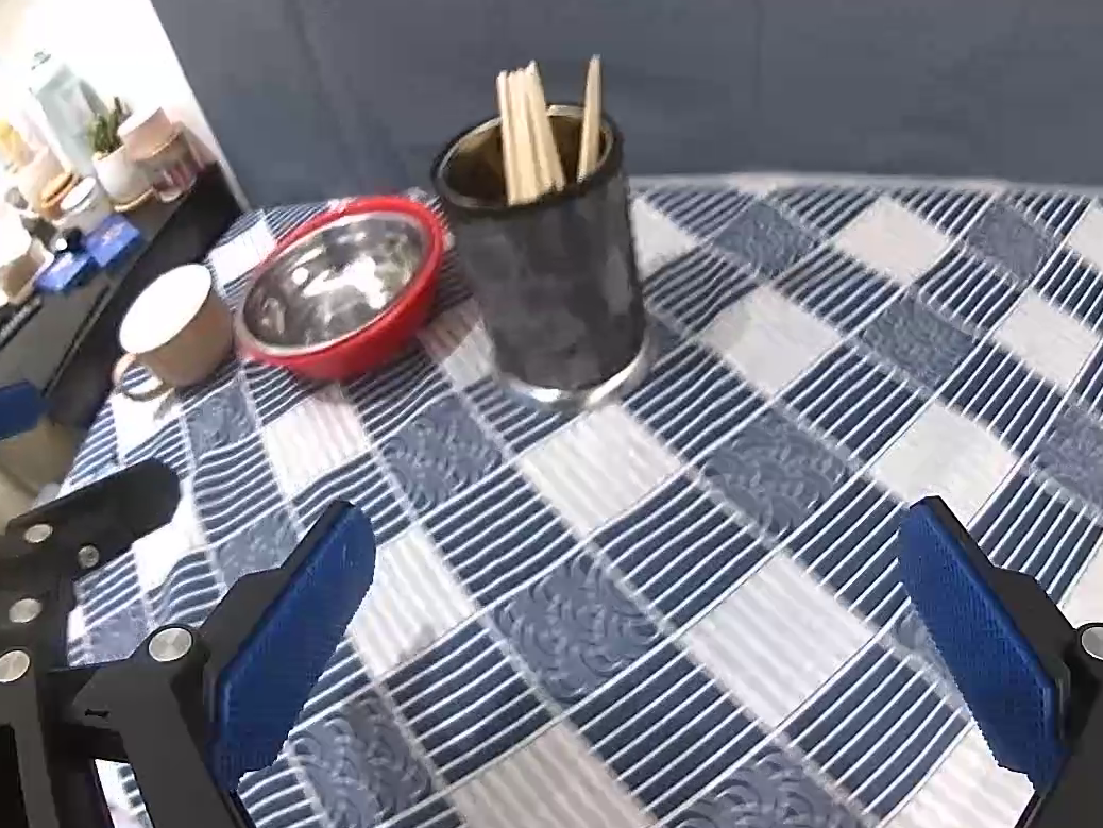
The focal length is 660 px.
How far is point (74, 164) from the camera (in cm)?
56.7
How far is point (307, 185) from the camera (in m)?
0.630
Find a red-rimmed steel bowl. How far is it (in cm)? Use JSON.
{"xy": [342, 290], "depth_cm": 50.4}
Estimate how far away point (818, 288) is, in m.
0.467
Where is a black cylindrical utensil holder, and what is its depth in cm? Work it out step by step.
Position in the image: (549, 266)
Opposite edges: (465, 273), (633, 250)
Size in pixels = sqrt((633 - 465)^2 + (273 - 250)^2) = 170 px
Real size ≈ 9.5 cm
Depth = focal length * real size / size in pixels = 660 * 9.5 / 170 = 36.9 cm
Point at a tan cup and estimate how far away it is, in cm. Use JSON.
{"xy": [177, 328], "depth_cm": 43.4}
